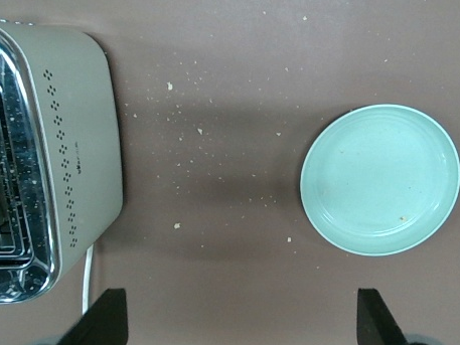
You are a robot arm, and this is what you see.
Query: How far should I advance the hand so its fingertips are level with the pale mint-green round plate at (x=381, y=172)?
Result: ~0.338 m
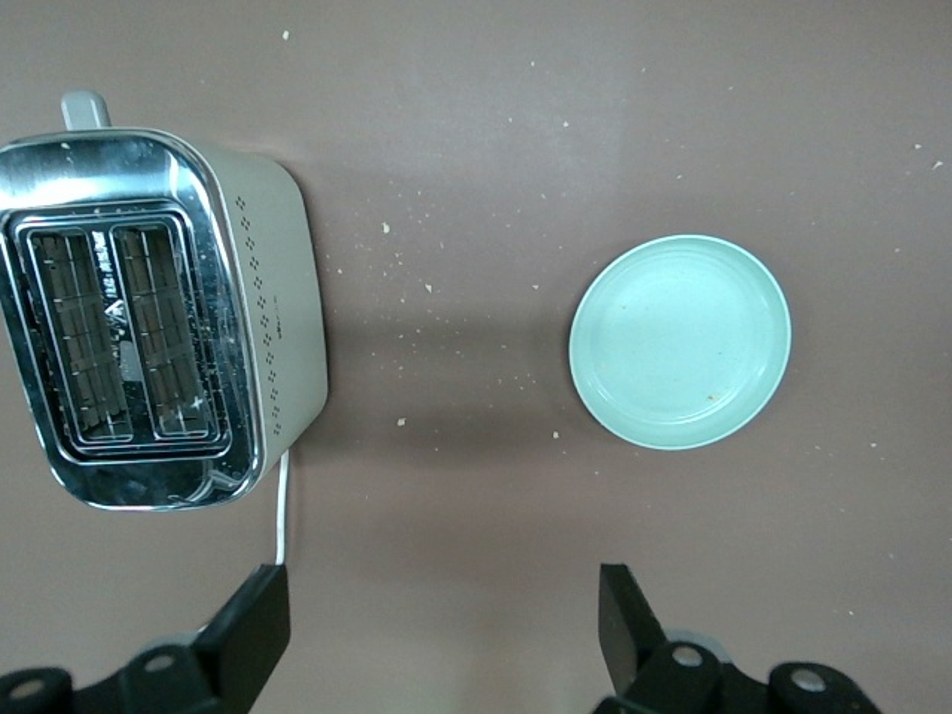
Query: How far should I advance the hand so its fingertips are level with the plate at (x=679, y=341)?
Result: ~0.379 m
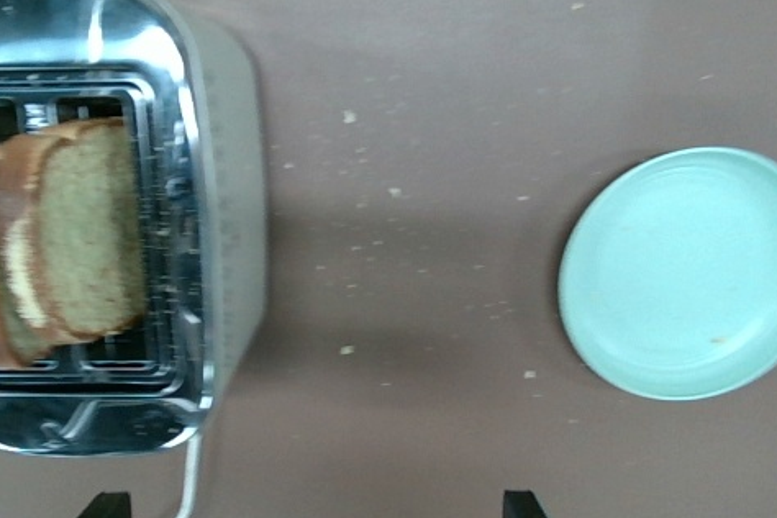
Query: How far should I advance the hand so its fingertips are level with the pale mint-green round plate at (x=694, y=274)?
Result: ~0.336 m
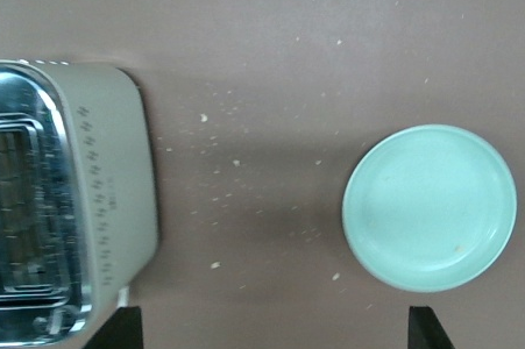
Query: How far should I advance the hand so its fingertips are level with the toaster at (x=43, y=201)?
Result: ~0.204 m
